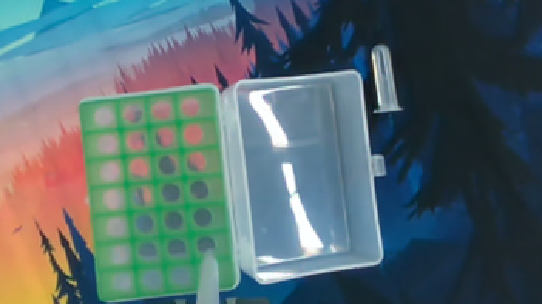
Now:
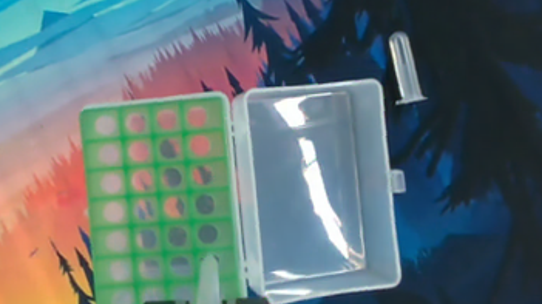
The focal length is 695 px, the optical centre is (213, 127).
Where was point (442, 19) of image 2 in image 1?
[422, 35]
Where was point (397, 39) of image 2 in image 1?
[379, 51]
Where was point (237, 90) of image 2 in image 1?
[225, 85]
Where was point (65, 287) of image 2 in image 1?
[45, 266]
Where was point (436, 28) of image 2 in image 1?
[416, 44]
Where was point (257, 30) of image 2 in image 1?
[248, 32]
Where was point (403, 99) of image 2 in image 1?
[381, 108]
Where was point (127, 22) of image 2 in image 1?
[124, 15]
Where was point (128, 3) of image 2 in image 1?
out of view
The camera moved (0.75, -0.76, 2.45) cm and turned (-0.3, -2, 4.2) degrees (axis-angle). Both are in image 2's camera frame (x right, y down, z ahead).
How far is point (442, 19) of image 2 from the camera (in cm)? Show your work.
Same point in image 1: (422, 35)
Lens distortion: small
Without the rotation = (422, 35) rotated by (0.3, 2, -4.2) degrees = (441, 14)
Shift in y = 14 - 19 = -5 px, too small to triangulate
Depth ≈ 51.6 cm
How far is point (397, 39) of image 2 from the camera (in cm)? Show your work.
Same point in image 1: (379, 51)
Lens distortion: small
Without the rotation = (379, 51) rotated by (0.3, 2, -4.2) degrees = (399, 34)
Shift in y = 34 - 39 = -5 px, too small to triangulate
Depth ≈ 51.5 cm
